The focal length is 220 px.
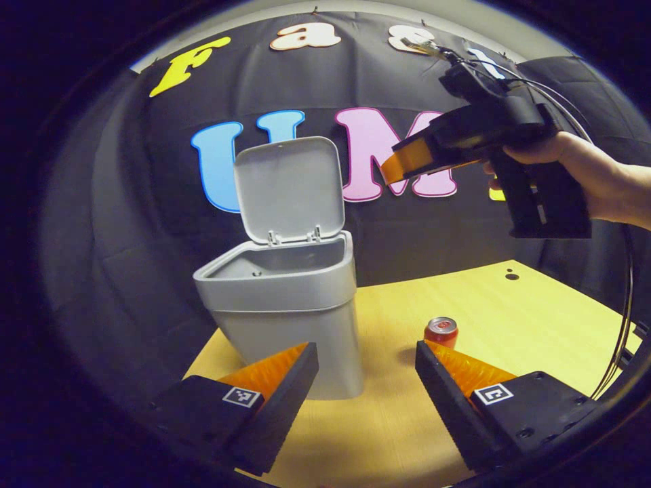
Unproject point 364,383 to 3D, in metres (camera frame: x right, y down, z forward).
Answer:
(0.062, 0.307, 0.332)

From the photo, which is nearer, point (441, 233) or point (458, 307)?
point (458, 307)

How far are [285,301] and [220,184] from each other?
49.7 cm

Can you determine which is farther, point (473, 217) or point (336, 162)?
point (473, 217)

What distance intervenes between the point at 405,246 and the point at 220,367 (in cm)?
65.8

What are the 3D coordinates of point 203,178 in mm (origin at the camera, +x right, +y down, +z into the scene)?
(-371, -217, 542)

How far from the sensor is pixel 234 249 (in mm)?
349

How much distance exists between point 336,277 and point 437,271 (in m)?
0.611

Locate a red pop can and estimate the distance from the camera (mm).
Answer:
[441,332], 305 mm

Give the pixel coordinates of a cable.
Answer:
[626, 318]

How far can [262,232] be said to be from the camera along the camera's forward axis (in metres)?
0.398

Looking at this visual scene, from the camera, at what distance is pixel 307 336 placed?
0.769 ft

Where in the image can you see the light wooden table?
(526, 305)

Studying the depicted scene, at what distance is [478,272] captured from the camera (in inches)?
25.45

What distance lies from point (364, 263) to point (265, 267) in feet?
1.167

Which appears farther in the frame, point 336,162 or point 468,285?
point 468,285

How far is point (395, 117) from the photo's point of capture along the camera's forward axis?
486 millimetres

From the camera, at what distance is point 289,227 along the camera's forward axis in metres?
0.392

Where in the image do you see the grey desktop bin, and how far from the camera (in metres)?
[289, 305], 0.217 metres

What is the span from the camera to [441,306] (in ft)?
1.719

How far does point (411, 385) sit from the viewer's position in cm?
30.0
